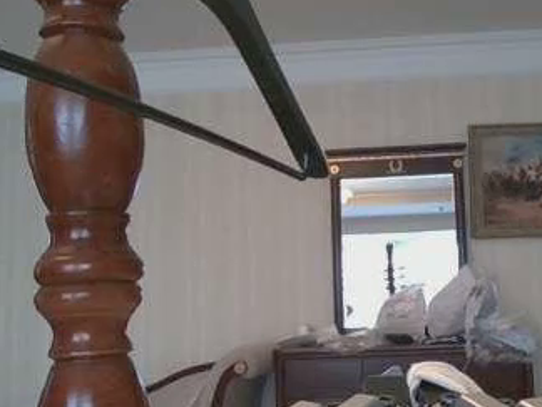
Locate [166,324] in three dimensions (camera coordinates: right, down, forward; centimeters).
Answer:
(-54.7, 64.9, 362.5)

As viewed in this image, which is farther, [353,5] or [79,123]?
[353,5]

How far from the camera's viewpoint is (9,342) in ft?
12.415

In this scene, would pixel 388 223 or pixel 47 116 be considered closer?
pixel 47 116

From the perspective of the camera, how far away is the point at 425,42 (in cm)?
355.4

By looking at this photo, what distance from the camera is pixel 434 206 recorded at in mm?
3392

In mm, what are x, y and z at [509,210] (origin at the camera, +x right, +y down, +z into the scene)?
(1252, 34, 3334)

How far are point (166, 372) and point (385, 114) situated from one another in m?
1.810

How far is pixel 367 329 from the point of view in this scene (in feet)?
10.881

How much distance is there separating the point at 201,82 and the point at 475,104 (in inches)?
59.69

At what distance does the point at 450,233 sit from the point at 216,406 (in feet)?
4.832

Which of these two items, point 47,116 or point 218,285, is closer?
point 47,116

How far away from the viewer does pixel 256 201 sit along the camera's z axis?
11.909ft

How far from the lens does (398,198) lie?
11.271 ft

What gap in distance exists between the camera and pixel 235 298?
11.713ft

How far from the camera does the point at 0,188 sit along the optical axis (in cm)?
394.4

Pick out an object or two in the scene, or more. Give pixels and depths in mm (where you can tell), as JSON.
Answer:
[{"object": "clothes hanger", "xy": [132, 10]}, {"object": "red wooden post", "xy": [87, 327], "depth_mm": 482}]

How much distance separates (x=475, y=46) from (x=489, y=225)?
98.5cm
